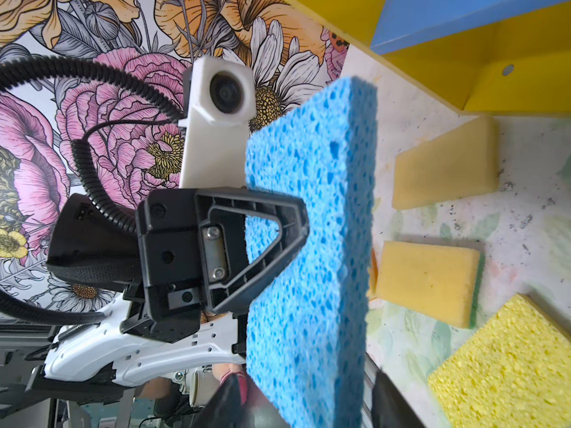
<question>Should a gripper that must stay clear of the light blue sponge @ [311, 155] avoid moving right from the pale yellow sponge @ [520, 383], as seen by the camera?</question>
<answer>No.</answer>
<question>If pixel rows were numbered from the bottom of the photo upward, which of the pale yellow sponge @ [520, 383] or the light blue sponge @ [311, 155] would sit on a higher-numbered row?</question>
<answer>The light blue sponge.</answer>
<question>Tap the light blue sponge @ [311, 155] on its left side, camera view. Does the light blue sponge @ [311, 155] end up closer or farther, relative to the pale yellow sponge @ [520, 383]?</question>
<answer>Closer.</answer>
